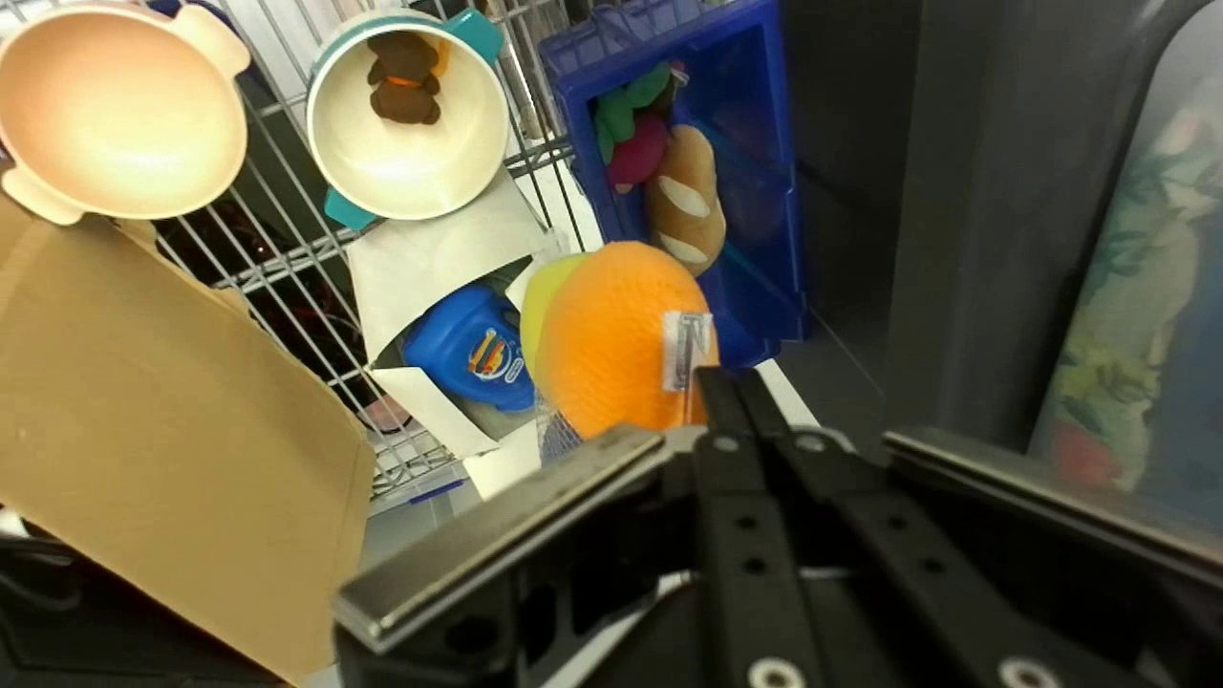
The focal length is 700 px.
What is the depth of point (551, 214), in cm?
57.9
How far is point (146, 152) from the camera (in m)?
0.432
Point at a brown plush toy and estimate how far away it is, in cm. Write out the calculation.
Location: (401, 73)
Opposite edges: (368, 79), (435, 77)
Size in the image = sqrt((435 - 368)**2 + (79 - 77)**2) = 67 px
Actual size ~ 4.2 cm
Depth = focal length * actual size / size in the image = 700 * 4.2 / 67 = 43.9 cm
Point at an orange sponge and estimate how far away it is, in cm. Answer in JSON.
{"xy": [609, 356], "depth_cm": 18.9}
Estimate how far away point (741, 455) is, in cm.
11.9
